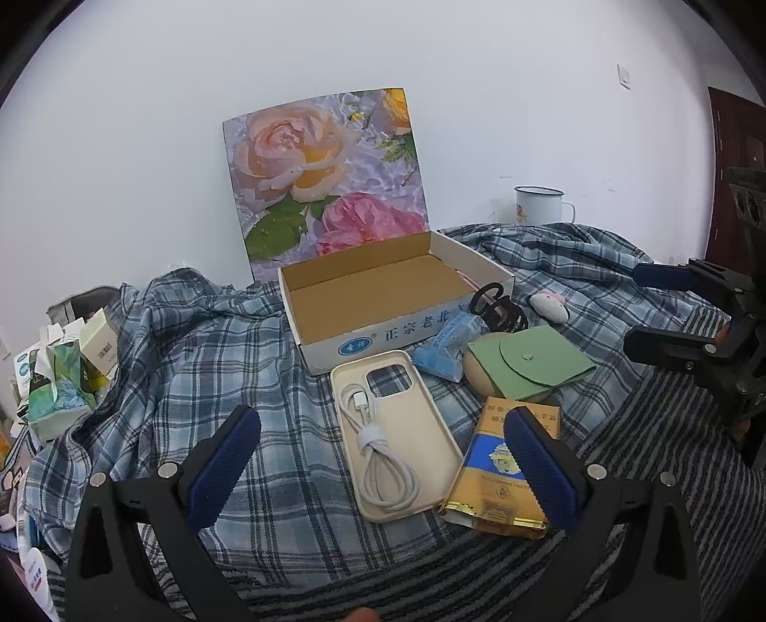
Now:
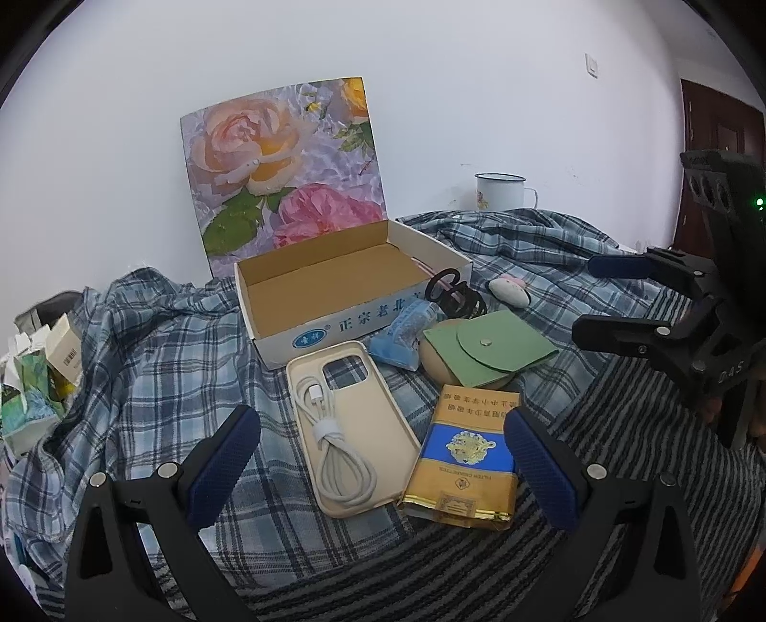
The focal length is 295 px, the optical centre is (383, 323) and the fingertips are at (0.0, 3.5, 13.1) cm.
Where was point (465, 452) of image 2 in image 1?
[506, 462]
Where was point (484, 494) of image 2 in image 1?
[523, 502]
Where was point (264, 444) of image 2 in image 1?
[307, 447]
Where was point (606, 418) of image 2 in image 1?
[638, 434]
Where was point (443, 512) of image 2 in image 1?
[482, 519]
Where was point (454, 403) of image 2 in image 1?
[497, 415]
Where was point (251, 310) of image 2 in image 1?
[294, 315]
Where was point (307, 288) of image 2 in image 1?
[351, 296]
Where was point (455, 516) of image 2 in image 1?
[493, 524]
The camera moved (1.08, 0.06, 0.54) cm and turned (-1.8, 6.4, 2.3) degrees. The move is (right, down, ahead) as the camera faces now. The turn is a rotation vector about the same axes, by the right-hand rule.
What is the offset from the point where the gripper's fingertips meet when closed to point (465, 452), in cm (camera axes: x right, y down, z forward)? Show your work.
Same point in image 1: (506, 462)
Lens distortion: too large to triangulate
Depth by eye ≈ 14.0 cm
Right of the camera ≈ 4.3 cm
Down from the camera ≈ 6.8 cm
Offset = (right, down, depth) - fingertips = (4.3, 6.8, 14.0) - (0.0, 3.5, 13.1) = (4.3, 3.3, 0.9) cm
Would closing now pinch that exact spot? no
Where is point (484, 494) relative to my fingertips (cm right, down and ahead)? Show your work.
Same point in image 1: (523, 502)
Lens distortion: too large to triangulate
Depth by eye ≈ 11.8 cm
Right of the camera ≈ 4.9 cm
Down from the camera ≈ 8.2 cm
Offset = (right, down, depth) - fingertips = (4.9, 8.2, 11.8) - (0.0, 3.5, 13.1) = (4.9, 4.7, -1.3) cm
Would closing now pinch that exact spot? no
